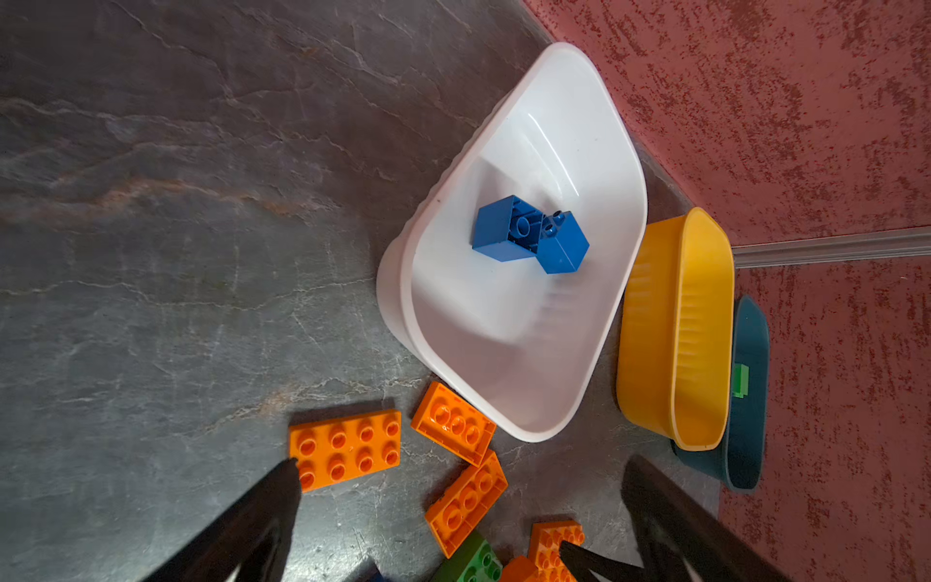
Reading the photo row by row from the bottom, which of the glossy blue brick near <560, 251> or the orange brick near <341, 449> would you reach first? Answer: The orange brick.
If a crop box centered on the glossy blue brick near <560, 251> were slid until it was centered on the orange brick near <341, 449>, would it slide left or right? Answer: Left.
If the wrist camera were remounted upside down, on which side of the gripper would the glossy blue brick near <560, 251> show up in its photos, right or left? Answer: Left.
